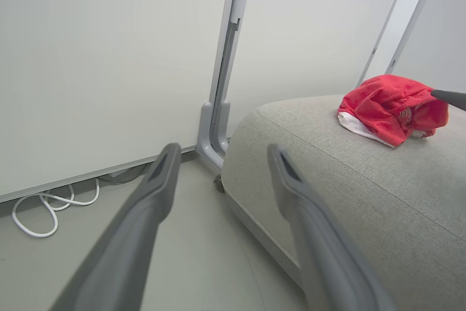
- Would the red garment go between two walls 4.3 inches apart? Return a boolean.
- false
- Of the red garment and the grey seat, which sits deeper in the scene?
- the red garment
